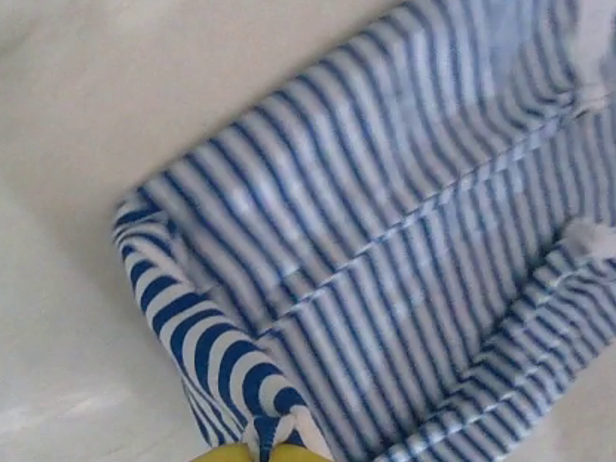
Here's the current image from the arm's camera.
Q1. In this picture, how far from the camera is the spot at (435, 321)? Round it.
A1. Around 0.27 metres.

Q2. Roughly how far is the spot at (551, 385) from the spot at (435, 321) in the actual scene? Round it.
A2. Around 0.08 metres.

Q3. Kindly provide the distance between the spot at (101, 125) and the spot at (404, 127). Round it.
A3. Around 0.12 metres.

Q4. The spot at (101, 125): less than 0.09 metres from camera?
A4. No.

Q5. Range to the spot at (356, 3)? Round it.
A5. Around 0.21 metres.

Q6. The spot at (551, 385) is how far from the camera? Round it.
A6. Around 0.31 metres.

